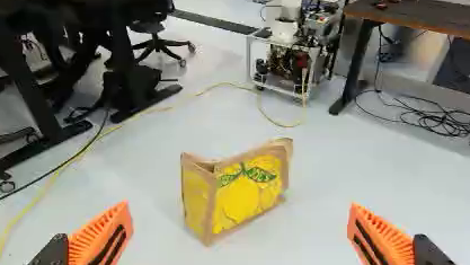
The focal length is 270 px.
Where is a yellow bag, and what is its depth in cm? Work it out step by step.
Pixel: (253, 196)
Edge pixels: (181, 200), (287, 184)
Span in pixels = sqrt((287 - 181)^2 + (200 - 184)^2) = 107 px
True span ≈ 45.7 cm
Depth = focal length * true span / span in pixels = 270 * 45.7 / 107 = 115.3 cm
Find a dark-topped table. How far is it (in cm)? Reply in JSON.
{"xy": [457, 28], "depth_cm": 118.5}
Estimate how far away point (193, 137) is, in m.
1.61
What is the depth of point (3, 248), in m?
1.06
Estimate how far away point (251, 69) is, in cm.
218.7
